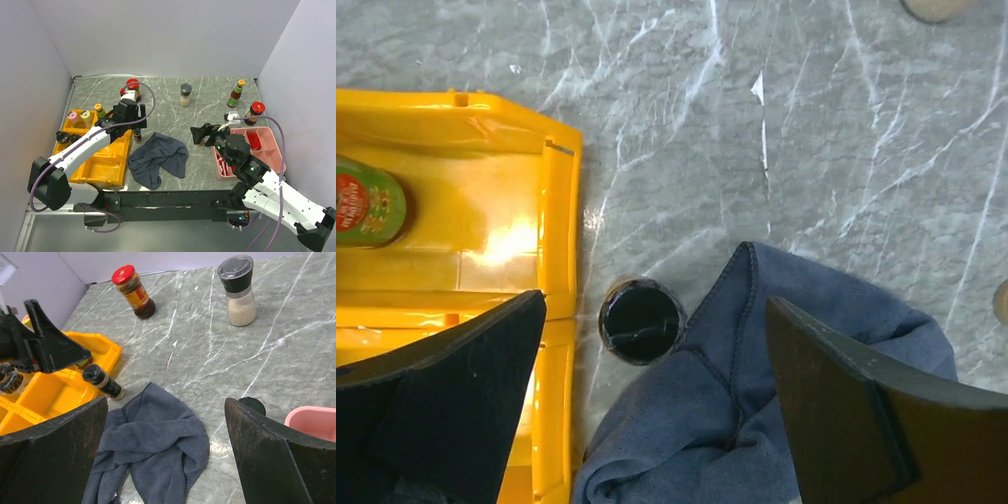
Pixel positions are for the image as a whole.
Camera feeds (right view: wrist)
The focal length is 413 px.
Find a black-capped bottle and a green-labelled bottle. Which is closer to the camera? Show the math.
Black-capped bottle: pixel (641, 321), depth ≈ 19.2 cm
Green-labelled bottle: pixel (367, 200), depth ≈ 22.1 cm
Compare the depths: 19.2 < 22.1
Closer to the camera: black-capped bottle
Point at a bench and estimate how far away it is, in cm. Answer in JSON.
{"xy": [808, 127], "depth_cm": 31.4}
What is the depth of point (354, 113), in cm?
20.9
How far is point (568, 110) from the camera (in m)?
0.291
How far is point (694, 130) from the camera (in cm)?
30.3
